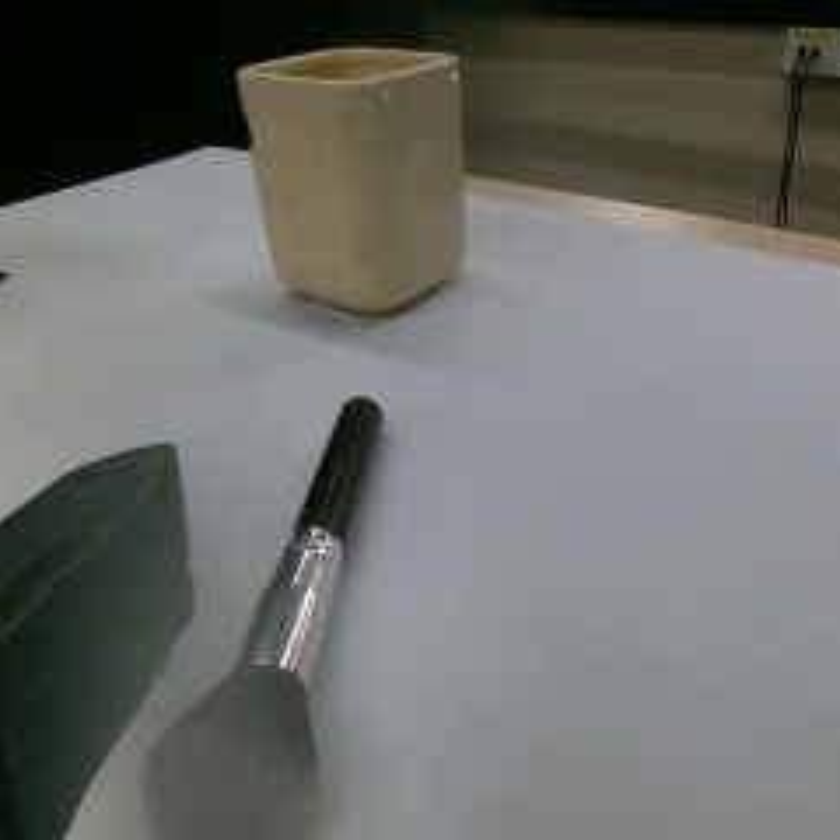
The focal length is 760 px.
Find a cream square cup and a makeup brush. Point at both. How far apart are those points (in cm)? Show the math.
Cream square cup: at (348, 110), depth ≈ 31.1 cm
Makeup brush: at (232, 761), depth ≈ 15.9 cm
Difference across the image ≈ 19.9 cm
Depth difference = 31.1 - 15.9 = 15.2 cm
Straight-line distance = √(difference across the image² + depth difference²) = √(19.9² + 15.2²) = 25.0 cm
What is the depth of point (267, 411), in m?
0.30
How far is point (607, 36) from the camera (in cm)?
146.1
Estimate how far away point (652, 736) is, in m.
0.18
